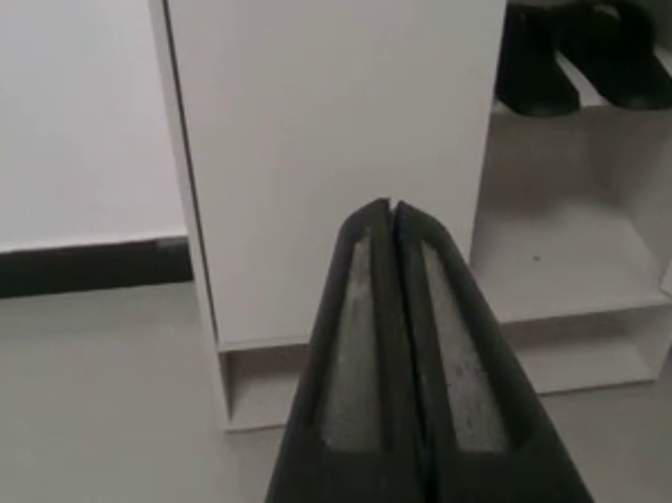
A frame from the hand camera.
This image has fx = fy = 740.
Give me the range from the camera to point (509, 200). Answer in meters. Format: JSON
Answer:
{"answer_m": 0.88}
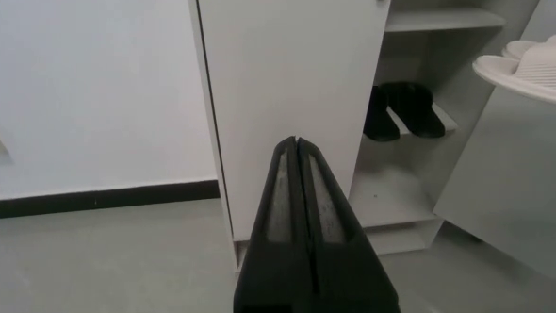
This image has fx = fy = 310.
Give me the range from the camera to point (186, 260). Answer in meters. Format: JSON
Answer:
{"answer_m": 0.77}
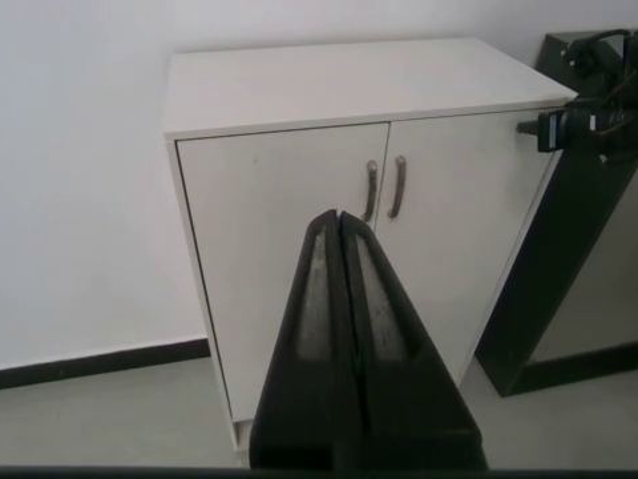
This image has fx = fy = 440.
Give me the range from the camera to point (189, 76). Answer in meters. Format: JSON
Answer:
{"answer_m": 0.55}
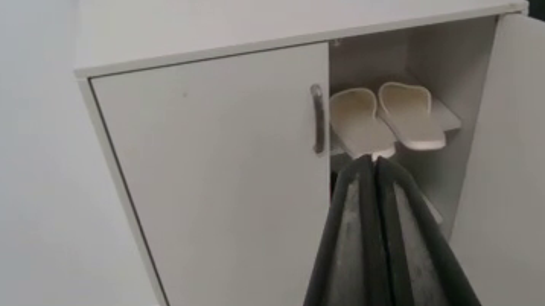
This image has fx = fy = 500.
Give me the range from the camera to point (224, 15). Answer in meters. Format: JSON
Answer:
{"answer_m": 0.56}
